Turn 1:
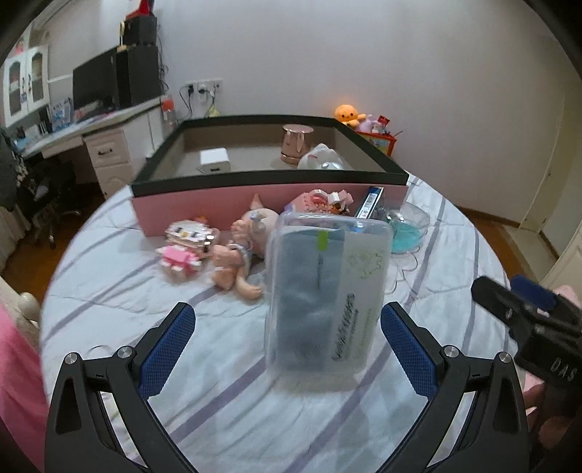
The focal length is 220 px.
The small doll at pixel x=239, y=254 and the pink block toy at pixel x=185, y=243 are 4.8 cm apart.
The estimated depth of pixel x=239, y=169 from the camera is 29.4 cm.
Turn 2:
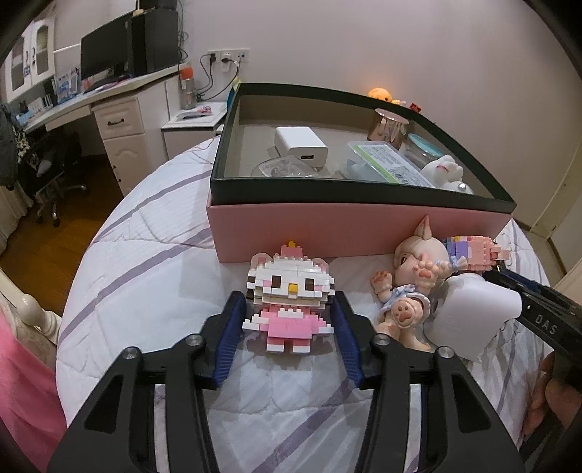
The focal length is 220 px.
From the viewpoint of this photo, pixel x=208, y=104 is 107.9 cm away.
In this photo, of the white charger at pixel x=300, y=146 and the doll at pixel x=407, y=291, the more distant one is the white charger.
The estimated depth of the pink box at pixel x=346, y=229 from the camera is 12.3 cm.
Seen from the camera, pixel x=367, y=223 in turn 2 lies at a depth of 12.1 cm.
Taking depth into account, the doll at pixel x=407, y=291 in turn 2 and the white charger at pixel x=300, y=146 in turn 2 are 14.7 cm apart.
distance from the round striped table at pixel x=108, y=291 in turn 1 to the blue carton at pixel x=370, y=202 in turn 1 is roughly 24.1 cm
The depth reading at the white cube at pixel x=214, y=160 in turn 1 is 26.5 cm.
